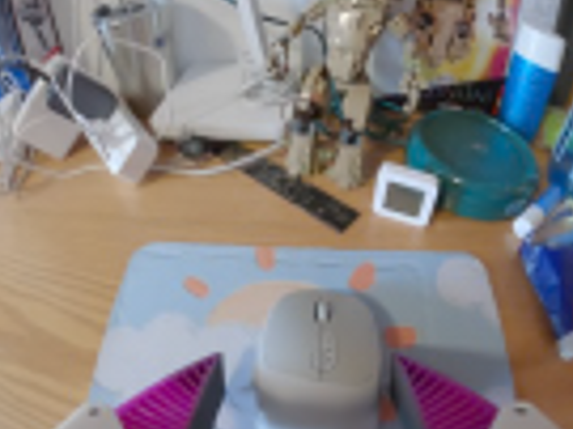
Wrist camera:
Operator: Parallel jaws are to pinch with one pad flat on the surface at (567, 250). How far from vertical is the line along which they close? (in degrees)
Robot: 10
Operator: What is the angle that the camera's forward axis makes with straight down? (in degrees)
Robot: 42
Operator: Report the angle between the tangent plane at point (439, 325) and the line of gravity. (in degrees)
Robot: 89
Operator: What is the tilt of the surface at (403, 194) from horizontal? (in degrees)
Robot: 89
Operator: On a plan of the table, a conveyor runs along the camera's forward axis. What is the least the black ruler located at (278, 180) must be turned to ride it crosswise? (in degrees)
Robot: 42
